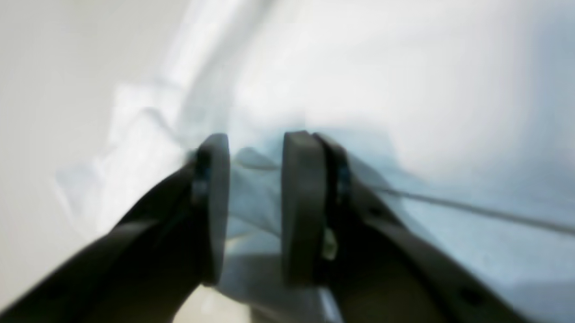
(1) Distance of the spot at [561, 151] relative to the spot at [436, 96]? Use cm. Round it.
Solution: That's roughly 4cm.
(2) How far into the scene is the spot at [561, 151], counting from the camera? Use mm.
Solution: Roughly 103mm.
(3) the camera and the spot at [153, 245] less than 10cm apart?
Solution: yes
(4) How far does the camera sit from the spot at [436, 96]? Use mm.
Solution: The depth is 116mm.
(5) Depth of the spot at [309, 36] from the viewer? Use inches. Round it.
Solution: Close to 5in.
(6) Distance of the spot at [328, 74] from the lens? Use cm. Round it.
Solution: Roughly 13cm.
